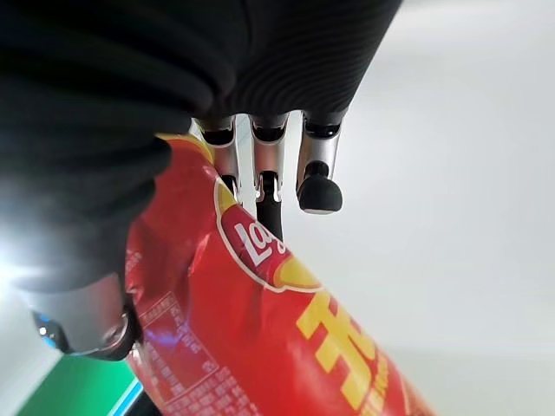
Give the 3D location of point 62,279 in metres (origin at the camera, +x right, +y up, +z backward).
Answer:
(-0.047, -0.014, -0.064)

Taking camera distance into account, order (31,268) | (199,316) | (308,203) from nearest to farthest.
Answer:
(31,268) → (199,316) → (308,203)

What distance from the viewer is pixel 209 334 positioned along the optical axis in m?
0.084

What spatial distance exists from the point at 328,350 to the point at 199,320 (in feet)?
0.136

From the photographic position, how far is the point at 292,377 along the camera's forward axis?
0.081m

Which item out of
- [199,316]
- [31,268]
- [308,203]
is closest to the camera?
[31,268]

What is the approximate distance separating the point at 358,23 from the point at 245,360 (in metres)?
0.090

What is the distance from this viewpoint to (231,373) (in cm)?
8.1

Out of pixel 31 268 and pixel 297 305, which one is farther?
pixel 297 305

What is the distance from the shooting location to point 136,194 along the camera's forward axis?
0.062 meters

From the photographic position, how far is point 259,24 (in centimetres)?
5.3

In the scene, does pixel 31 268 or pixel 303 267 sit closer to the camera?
pixel 31 268

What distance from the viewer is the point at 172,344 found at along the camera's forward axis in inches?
3.45

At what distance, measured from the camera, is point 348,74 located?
0.243 ft

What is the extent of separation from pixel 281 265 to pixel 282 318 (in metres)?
0.018

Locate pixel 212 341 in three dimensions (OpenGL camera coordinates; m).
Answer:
(-0.016, -0.036, -0.083)

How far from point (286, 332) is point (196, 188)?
58 mm

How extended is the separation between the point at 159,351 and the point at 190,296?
0.069 feet

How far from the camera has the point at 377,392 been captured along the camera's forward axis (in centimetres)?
8.9

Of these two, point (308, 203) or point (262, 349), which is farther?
point (308, 203)

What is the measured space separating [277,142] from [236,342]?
10.1 centimetres

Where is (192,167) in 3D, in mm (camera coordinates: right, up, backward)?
(-28, 21, -107)

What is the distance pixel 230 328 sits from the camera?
83 mm
